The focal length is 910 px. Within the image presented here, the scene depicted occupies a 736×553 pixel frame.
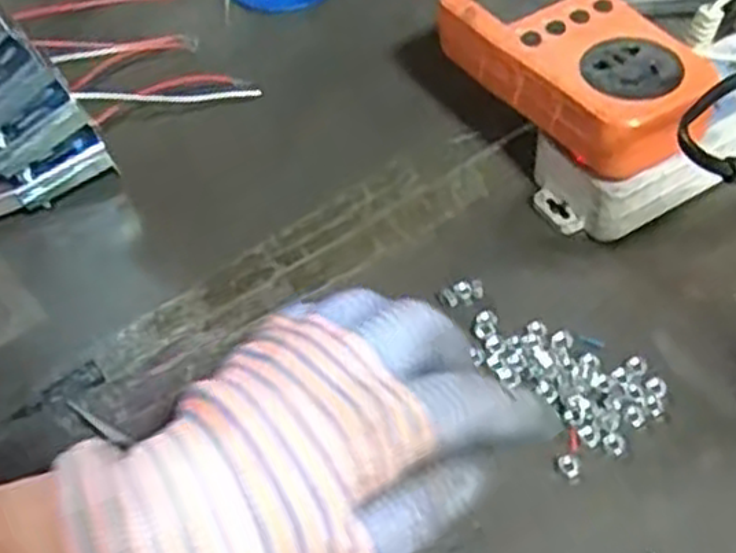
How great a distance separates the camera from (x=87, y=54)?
0.46m

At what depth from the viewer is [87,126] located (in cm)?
42.0

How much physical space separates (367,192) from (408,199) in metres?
0.02

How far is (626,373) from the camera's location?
35.1cm

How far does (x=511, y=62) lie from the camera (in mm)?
388

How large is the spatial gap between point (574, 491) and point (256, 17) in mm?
343

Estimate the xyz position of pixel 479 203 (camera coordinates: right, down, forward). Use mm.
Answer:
(52, -34, 418)

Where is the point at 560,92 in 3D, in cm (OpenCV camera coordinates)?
(7.9, -7.5, 36.5)

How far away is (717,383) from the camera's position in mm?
349

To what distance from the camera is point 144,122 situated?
46.7cm

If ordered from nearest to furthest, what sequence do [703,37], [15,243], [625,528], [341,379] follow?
[341,379], [625,528], [703,37], [15,243]

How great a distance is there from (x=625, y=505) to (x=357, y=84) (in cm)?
26.3

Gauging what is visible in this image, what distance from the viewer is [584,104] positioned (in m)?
0.36

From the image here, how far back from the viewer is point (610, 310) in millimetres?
373

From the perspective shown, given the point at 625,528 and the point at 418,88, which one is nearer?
the point at 625,528

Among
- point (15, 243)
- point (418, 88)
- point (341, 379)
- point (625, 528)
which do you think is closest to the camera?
point (341, 379)

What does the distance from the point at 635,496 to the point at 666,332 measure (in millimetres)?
74

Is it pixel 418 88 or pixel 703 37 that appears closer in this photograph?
pixel 703 37

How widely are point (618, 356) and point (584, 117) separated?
97 millimetres

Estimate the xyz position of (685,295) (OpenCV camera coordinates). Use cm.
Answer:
(13.5, 0.8, 37.7)

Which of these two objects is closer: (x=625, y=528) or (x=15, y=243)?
(x=625, y=528)

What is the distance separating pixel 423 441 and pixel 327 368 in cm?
3.6

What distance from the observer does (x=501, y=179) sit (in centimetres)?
42.7
